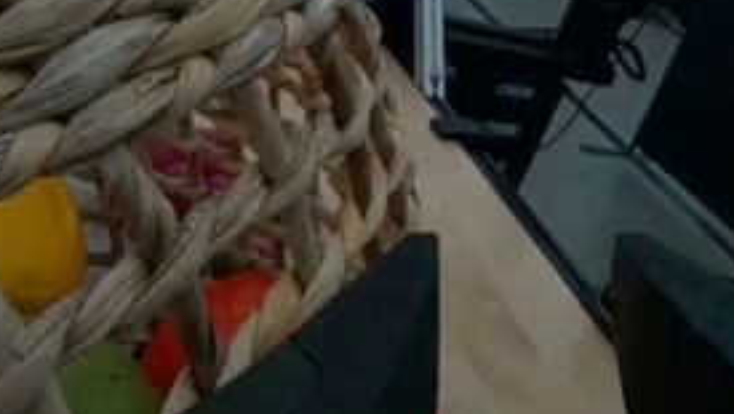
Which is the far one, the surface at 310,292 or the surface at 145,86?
surface at 310,292
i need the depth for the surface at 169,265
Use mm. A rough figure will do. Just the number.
110
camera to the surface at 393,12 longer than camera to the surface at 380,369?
yes
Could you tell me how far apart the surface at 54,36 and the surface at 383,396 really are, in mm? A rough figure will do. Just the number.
55
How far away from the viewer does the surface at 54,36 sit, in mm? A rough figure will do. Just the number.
95
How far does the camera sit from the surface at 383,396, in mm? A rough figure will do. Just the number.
67
